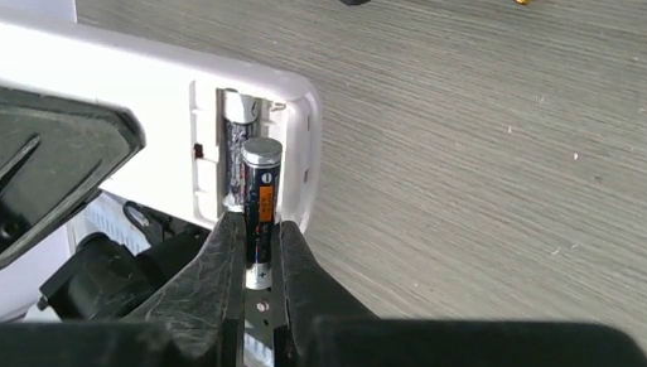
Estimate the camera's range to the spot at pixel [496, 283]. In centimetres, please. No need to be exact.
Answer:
approximately 34 cm
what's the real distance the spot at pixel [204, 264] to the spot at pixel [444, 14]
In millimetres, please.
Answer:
approximately 243 mm
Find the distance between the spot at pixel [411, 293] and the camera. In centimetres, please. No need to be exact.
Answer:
approximately 39 cm
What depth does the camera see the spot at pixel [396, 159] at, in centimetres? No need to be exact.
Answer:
approximately 36 cm
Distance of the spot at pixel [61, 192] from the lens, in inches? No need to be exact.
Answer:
approximately 7 in
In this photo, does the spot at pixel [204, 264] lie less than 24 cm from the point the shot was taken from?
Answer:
yes
